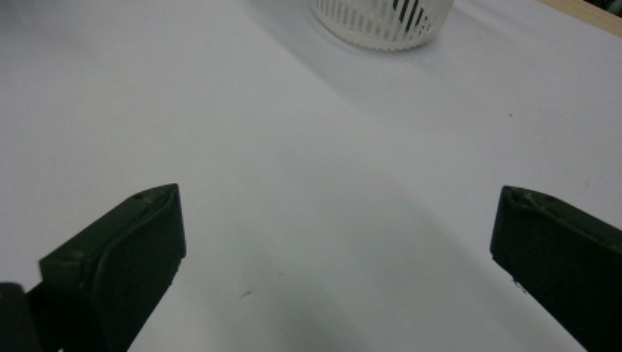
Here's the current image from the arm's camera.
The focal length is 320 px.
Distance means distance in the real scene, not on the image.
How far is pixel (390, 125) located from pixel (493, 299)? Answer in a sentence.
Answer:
The 3D distance between pixel (390, 125) and pixel (493, 299) comes to 11.9cm.
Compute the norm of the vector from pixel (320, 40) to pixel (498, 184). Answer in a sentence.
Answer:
Pixel (320, 40) and pixel (498, 184) are 17.7cm apart.
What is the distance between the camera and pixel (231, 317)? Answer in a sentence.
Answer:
Looking through the camera, pixel (231, 317) is about 14.8cm away.
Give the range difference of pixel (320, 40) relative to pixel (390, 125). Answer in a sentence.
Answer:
Compared with pixel (390, 125), pixel (320, 40) is farther from the lens by 5.1cm.
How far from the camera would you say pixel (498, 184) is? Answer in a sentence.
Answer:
In camera coordinates, pixel (498, 184) has a depth of 19.5cm.
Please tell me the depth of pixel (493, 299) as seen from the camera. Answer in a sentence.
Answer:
Looking through the camera, pixel (493, 299) is about 15.7cm away.
